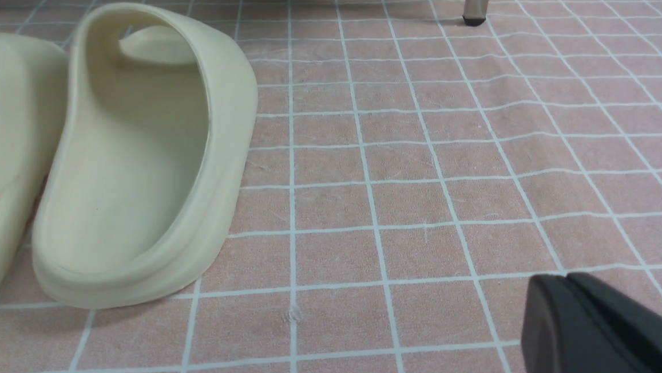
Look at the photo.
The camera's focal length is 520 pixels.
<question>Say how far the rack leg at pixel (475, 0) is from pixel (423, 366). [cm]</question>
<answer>approximately 37 cm</answer>
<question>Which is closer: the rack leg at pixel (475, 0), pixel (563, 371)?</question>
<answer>pixel (563, 371)</answer>
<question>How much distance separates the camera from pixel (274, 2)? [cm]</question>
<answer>approximately 54 cm</answer>
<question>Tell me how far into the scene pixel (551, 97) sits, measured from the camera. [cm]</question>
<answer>approximately 41 cm</answer>
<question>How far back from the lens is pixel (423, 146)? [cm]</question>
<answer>approximately 37 cm</answer>
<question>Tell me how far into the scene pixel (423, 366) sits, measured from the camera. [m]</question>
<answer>approximately 0.25 m</answer>
